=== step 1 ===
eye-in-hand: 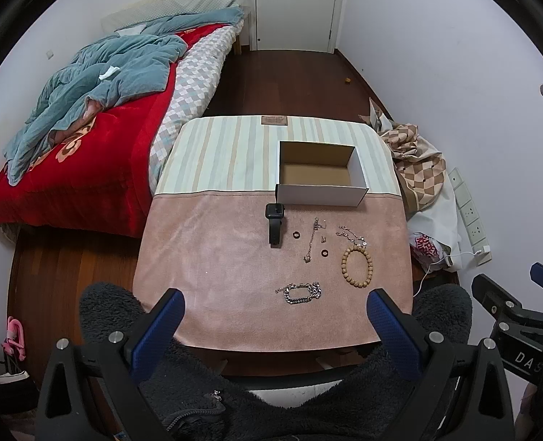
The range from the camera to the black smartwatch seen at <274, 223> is 396 millimeters.
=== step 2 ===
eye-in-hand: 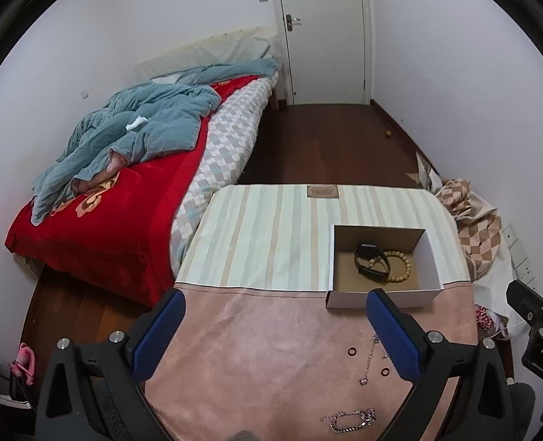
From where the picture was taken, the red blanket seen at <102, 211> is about 506 millimeters away.
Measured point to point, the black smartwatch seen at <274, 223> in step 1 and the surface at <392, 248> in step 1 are 262 millimeters apart.
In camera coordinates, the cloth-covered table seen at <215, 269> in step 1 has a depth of 399 millimeters.
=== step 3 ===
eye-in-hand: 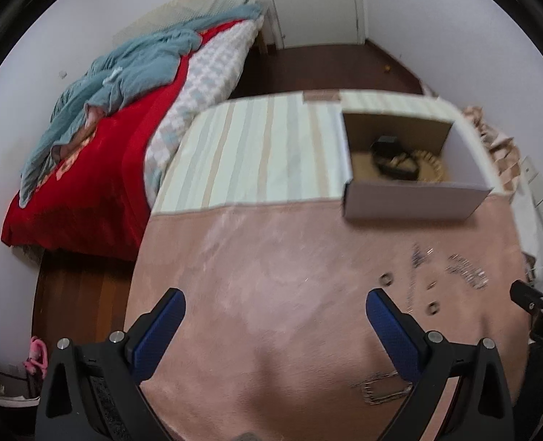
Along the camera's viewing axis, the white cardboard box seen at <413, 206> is 204 millimeters out.
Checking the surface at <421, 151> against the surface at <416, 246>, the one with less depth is the surface at <416, 246>.
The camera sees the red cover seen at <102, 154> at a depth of 365 millimeters.
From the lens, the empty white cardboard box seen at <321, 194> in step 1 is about 427 millimeters away.
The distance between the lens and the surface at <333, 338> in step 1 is 340 millimeters.
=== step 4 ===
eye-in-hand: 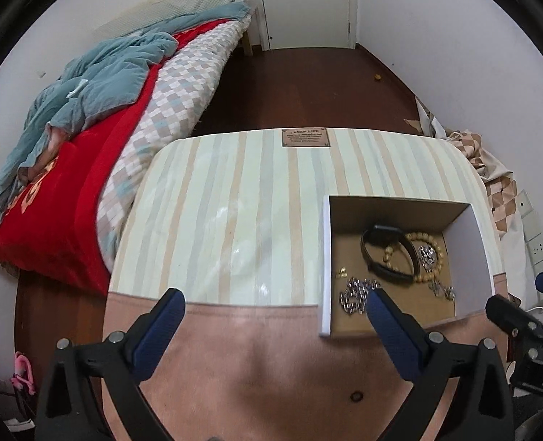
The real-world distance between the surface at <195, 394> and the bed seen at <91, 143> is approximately 504 millimeters.
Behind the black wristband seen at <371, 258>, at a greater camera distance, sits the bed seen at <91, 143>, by 131 millimeters.
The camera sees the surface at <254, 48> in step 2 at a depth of 1622 millimeters.
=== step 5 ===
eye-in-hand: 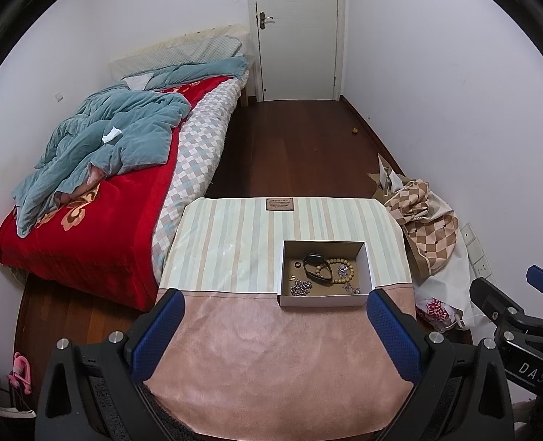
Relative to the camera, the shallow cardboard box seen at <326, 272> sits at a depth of 474 millimeters.
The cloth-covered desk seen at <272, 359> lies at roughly 363 millimeters from the camera.
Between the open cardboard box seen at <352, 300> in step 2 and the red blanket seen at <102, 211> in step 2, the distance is 661 millimeters.
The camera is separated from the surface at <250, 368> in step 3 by 188 millimeters.
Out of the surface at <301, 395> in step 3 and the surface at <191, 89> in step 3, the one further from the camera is the surface at <191, 89> in step 3.
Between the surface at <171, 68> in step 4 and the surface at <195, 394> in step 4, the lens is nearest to the surface at <195, 394> in step 4.
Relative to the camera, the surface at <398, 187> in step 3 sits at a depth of 181 millimeters.
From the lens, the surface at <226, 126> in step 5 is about 1045 millimeters away.
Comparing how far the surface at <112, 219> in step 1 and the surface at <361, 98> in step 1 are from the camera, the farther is the surface at <361, 98> in step 1.
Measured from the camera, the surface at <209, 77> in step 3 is 538 millimeters away.
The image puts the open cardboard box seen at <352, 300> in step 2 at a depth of 293 millimeters.
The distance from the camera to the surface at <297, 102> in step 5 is 2194 millimeters.
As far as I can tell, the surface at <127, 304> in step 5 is 641 millimeters from the camera.
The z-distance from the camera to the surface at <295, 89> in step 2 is 2077 millimeters.
